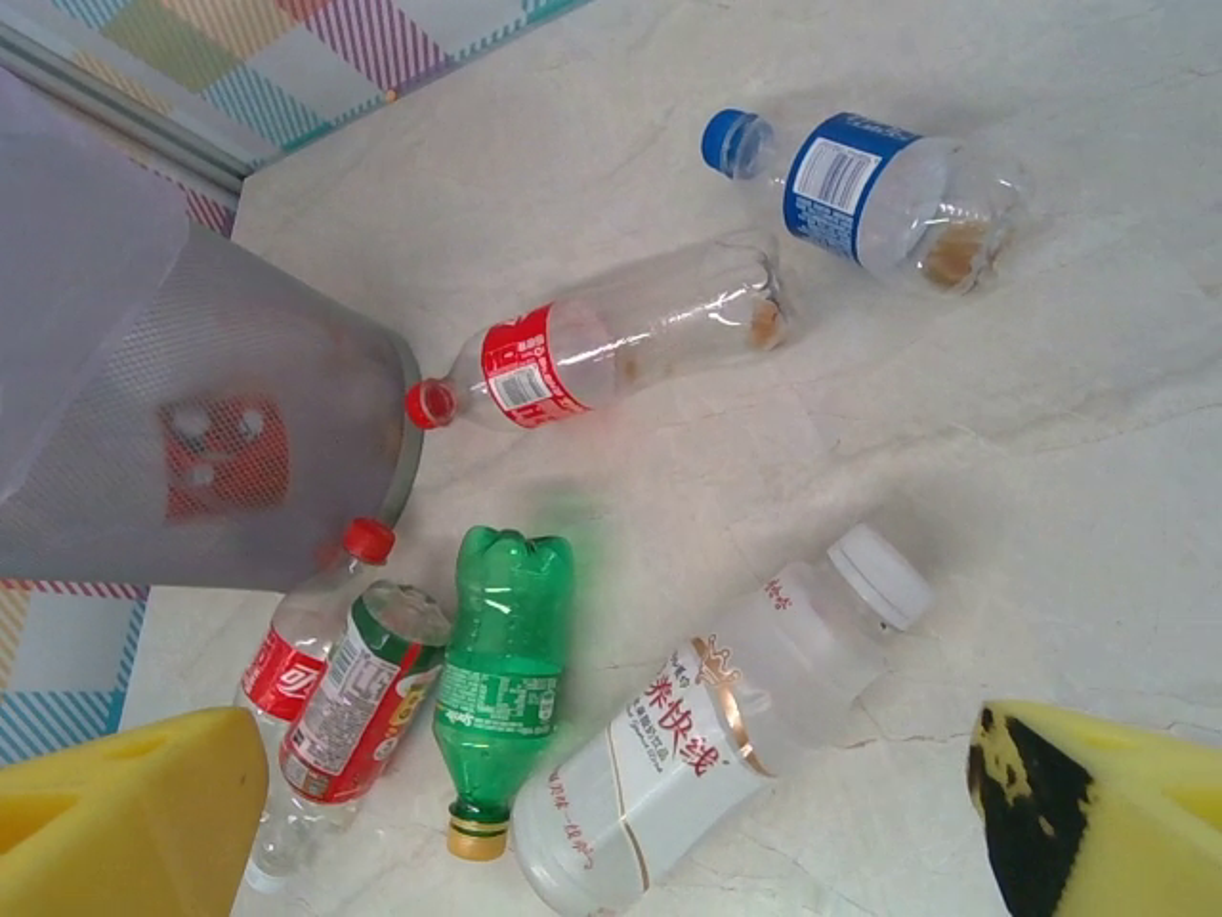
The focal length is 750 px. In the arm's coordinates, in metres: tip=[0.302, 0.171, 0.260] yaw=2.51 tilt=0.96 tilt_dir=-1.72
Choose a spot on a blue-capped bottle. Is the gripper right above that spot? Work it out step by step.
Blue-capped bottle: at (919, 209)
Going straight down, the gripper lands at: (970, 733)
Offset right in the picture ≈ 0.022 m, after correcting for the viewing angle (in raw pixels, the point is left of the landing spot)
Offset up in the picture ≈ 0.195 m
Picture right, in the arm's axes = (cos(yaw), sin(yaw)) = (cos(2.51), sin(2.51)) = (-0.807, 0.590)
Picture up, in the arm's axes = (-sin(yaw), cos(yaw)) = (-0.590, -0.807)
Move = offset right · picture right + offset up · picture up = 0.022 · (-0.807, 0.590) + 0.195 · (-0.590, -0.807) = (-0.133, -0.144) m
New position = tip + move = (0.302, 0.171) + (-0.133, -0.144) = (0.169, 0.027) m
Distance to move = √((-0.133)² + (-0.144)²) = 0.196 m
Lined up (within 0.02 m)? 0.196 ≥ 0.02, so no
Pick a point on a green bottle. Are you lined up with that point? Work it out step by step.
Green bottle: at (506, 650)
Going straight down, the gripper lands at: (970, 733)
Offset right in the picture ≈ -0.193 m
Offset up in the picture ≈ 0.040 m
Picture right, in the arm's axes = (cos(yaw), sin(yaw)) = (cos(2.51), sin(2.51)) = (-0.807, 0.590)
Picture up, in the arm's axes = (-sin(yaw), cos(yaw)) = (-0.590, -0.807)
Move = offset right · picture right + offset up · picture up = -0.193 · (-0.807, 0.590) + 0.040 · (-0.590, -0.807) = (0.132, -0.146) m
New position = tip + move = (0.302, 0.171) + (0.132, -0.146) = (0.434, 0.025) m
Distance to move = √(0.132² + (-0.146)²) = 0.197 m
Lined up (within 0.02 m)? 0.197 ≥ 0.02, so no
